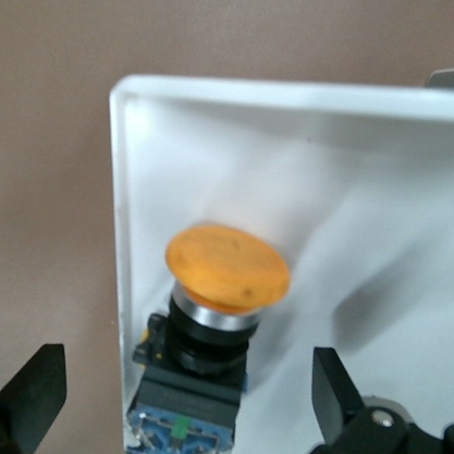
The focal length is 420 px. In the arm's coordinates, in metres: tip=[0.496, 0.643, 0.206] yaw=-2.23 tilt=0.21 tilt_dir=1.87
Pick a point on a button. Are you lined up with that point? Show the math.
Button: at (227, 267)
Going straight down, the gripper lands at: (192, 357)
Gap right in the image ≈ 0.016 m
Gap up in the image ≈ 0.051 m
Image right, in the arm's axes = (cos(yaw), sin(yaw)) = (cos(-2.23), sin(-2.23)) = (-0.612, -0.790)
Image up, in the arm's axes = (-sin(yaw), cos(yaw)) = (0.790, -0.612)
Move = gap right × image right + gap up × image up = 0.016 × (-0.612, -0.790) + 0.051 × (0.790, -0.612) = (0.030, -0.044) m
Target = tip + move = (0.496, 0.643) + (0.030, -0.044) = (0.526, 0.599) m
Length of the move = √(0.030² + (-0.044)²) = 0.053 m
Lined up (within 0.02 m)? 0.053 ≥ 0.02, so no
